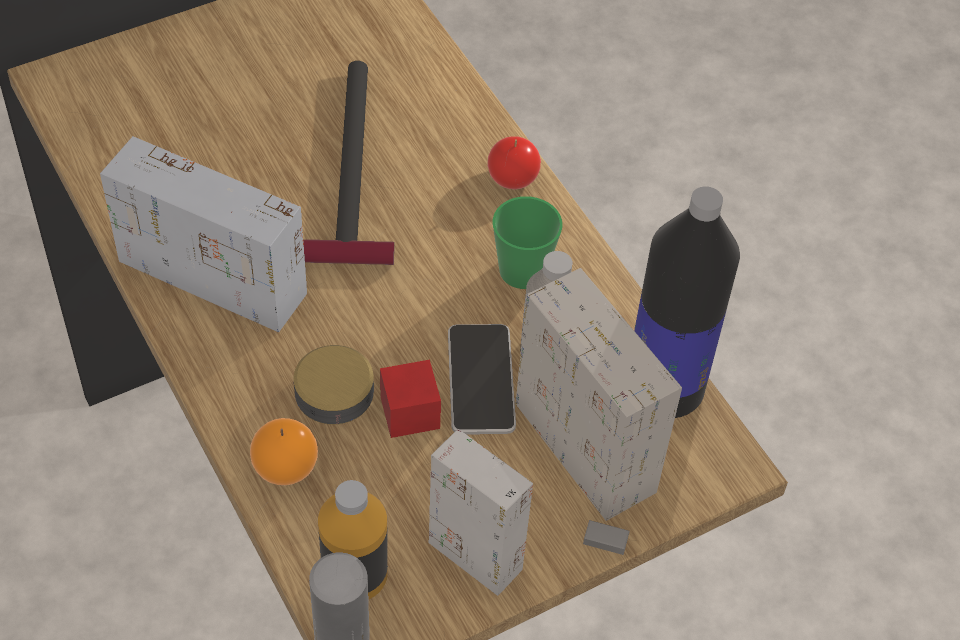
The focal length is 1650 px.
The distance between the camera and point column 241, row 372 comes out to 1.80 meters.
The distance between the camera and the can at column 339, row 598 comes out to 1.49 meters.
Between the hammer at column 351, row 188 and the box at column 478, row 511, the one lying at greater depth is the hammer.
From the lens, point column 511, row 277 is about 1.87 meters away.
The range from the camera to the phone at column 481, row 379 is 1.79 meters.
The z-distance from the camera to point column 214, row 386 is 1.79 meters.
The real-world distance between point column 511, row 277 and the hammer at column 351, row 188 is approximately 0.22 meters.
The direct distance between the box at column 478, row 511 and the phone at column 481, row 379 works out to 0.27 meters.
